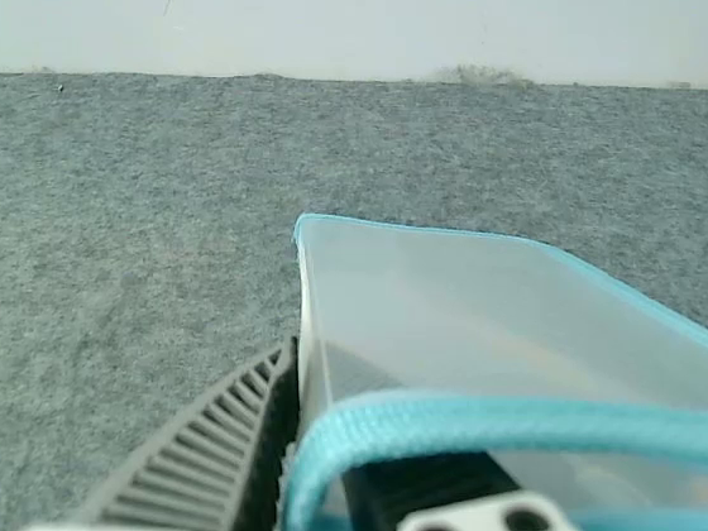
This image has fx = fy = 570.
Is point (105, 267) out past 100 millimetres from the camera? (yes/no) Yes.
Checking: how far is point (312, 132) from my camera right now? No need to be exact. 357 millimetres.
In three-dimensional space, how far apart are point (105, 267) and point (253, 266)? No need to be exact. 71 millimetres.
